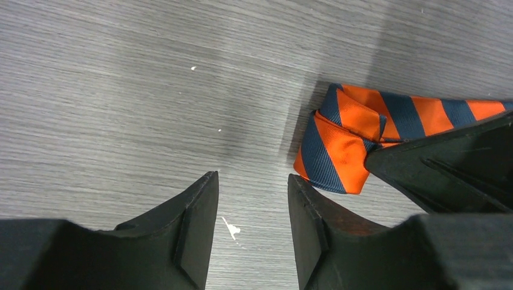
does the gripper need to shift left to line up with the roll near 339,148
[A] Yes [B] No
B

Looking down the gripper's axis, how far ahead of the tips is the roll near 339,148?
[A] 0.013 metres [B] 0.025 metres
B

